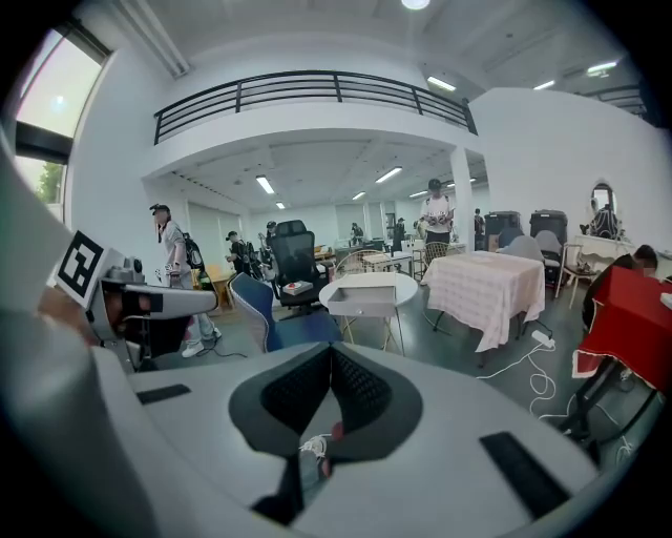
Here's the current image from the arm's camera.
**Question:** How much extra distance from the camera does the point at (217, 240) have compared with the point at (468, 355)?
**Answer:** 3.18m.

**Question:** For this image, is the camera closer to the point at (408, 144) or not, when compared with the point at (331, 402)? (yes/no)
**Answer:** No.

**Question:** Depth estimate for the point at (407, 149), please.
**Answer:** 2.79m.

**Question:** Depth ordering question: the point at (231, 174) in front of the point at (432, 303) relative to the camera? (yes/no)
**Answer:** No.

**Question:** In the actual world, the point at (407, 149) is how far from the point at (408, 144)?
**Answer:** 0.23m.

